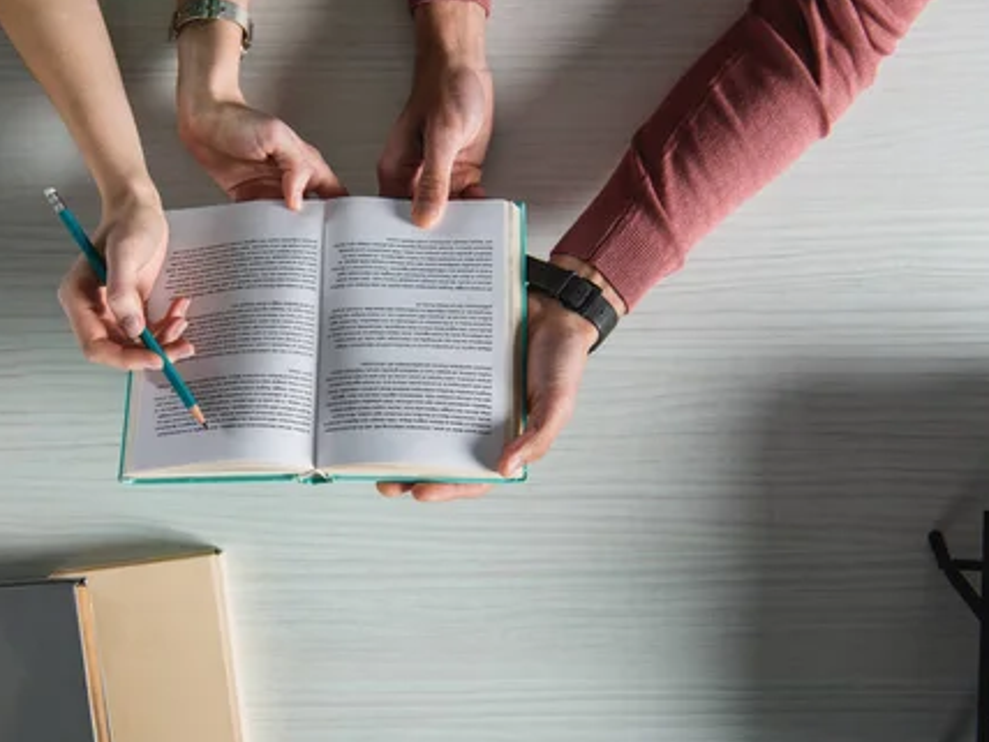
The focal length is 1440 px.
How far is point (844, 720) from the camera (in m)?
1.002
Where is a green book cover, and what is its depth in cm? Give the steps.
Position in the image: (352, 320)
Edges: (130, 375), (523, 310)
Size in the image = sqrt((523 - 130)^2 + (375 - 310)^2) = 398 px
Physical size ≈ 26.4 cm
Distance from the camera = focal length * physical size / size in the image = 1440 * 26.4 / 398 = 95.5 cm
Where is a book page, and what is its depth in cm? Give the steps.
Position in the image: (417, 338)
Edges: (407, 204), (410, 472)
Size in the image = sqrt((410 - 407)^2 + (472 - 204)^2) = 268 px
Physical size ≈ 17.5 cm
Distance from the camera = focal length * physical size / size in the image = 1440 * 17.5 / 268 = 94.0 cm
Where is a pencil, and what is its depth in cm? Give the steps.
Position in the image: (102, 278)
Edges: (47, 190), (206, 426)
Size in the image = sqrt((206 - 47)^2 + (426 - 190)^2) = 285 px
Physical size ≈ 19.3 cm
Distance from the camera = focal length * physical size / size in the image = 1440 * 19.3 / 285 = 97.5 cm
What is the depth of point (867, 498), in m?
1.012
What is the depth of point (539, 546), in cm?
101.9
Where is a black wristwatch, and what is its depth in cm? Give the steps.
Position in the image: (574, 294)
Edges: (525, 260), (615, 327)
Size in the image = sqrt((615 - 525)^2 + (327 - 260)^2) = 112 px
Physical size ≈ 7.8 cm
Distance from the camera = focal length * physical size / size in the image = 1440 * 7.8 / 112 = 100.3 cm
